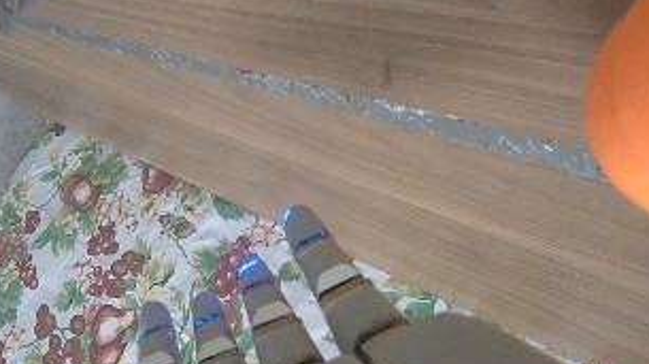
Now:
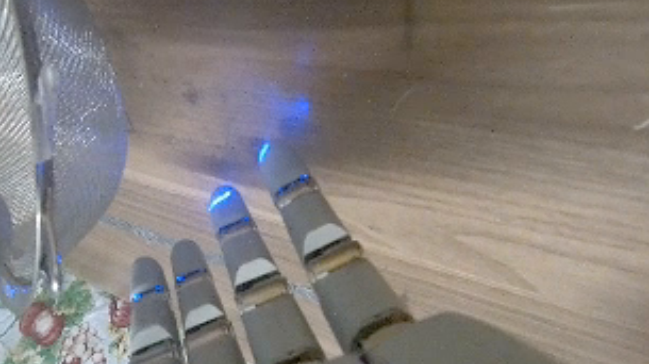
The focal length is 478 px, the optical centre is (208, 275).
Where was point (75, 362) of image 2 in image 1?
[110, 226]
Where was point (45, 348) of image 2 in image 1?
[84, 213]
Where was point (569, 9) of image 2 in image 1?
out of view
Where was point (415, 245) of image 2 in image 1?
out of view
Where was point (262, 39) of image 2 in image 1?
out of view
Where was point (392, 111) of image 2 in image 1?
out of view
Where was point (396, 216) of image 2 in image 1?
out of view
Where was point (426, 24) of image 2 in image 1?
out of view
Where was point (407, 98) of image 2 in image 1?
out of view
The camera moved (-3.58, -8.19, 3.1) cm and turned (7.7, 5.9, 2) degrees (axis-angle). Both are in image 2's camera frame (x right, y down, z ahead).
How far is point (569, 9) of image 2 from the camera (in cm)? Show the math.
Match in image 1: out of view, so can't triangulate
Depth by eye ≈ 10.3 cm
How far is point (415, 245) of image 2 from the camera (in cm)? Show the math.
Match in image 1: out of view, so can't triangulate
Depth by eye ≈ 20.3 cm
